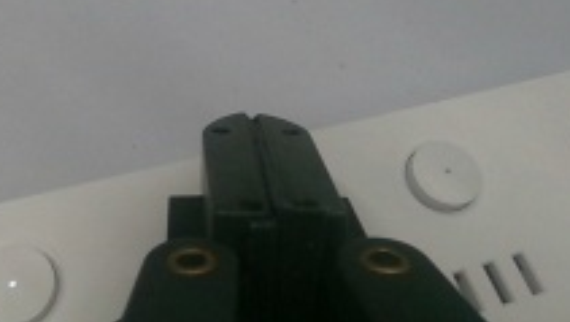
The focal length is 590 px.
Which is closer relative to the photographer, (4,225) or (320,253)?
(320,253)

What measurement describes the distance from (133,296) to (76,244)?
0.147 ft

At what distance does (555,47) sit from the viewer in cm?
19.3

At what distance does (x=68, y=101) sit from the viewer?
0.486ft

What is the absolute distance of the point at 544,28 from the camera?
195 millimetres

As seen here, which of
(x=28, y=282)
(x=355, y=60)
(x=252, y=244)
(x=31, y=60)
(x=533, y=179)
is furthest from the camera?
(x=355, y=60)

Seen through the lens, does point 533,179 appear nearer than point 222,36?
Yes

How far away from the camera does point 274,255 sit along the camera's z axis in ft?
0.239

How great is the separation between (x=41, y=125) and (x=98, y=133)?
1.5 centimetres

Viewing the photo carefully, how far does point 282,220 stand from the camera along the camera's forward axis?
0.236 feet

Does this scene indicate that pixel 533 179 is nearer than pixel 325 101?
Yes

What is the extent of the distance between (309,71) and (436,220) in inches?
2.57

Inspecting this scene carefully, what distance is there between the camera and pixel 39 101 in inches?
5.76

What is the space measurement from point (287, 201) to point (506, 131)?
0.076 m

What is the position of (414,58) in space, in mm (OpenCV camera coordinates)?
(37, -30, 179)

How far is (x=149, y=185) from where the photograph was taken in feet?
0.359

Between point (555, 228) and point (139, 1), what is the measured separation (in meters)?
0.120

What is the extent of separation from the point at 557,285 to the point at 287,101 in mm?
76

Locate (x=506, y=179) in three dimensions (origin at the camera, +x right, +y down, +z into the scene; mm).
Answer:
(43, 4, 127)

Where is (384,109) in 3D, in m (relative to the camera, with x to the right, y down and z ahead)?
(0.027, -0.014, 0.168)

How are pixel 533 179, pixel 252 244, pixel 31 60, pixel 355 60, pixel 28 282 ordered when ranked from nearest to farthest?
pixel 252 244
pixel 28 282
pixel 533 179
pixel 31 60
pixel 355 60

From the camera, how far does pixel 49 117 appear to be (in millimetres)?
145

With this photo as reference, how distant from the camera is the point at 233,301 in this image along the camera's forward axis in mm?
62
